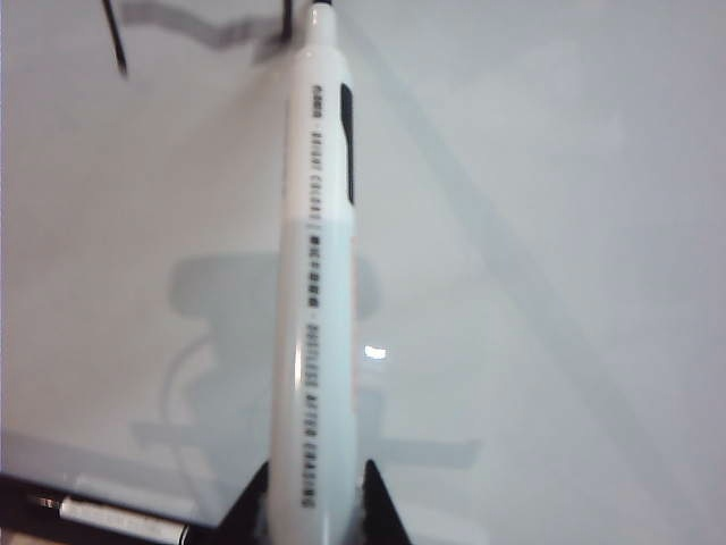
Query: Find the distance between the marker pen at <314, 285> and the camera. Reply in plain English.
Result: Somewhere near 9.3 cm.
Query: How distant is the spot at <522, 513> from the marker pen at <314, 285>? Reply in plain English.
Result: My estimate is 25.9 cm.
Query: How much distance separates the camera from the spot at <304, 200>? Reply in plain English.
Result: I'd estimate 9.8 cm.
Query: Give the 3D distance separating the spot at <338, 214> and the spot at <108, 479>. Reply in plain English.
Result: Around 38.0 cm.
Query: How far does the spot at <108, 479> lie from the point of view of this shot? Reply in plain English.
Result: About 38.5 cm from the camera.
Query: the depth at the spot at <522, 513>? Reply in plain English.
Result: Close to 29.2 cm.
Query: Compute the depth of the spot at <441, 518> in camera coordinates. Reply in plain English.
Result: I'd say 30.3 cm.
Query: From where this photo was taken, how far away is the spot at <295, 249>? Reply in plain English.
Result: 9.5 cm.
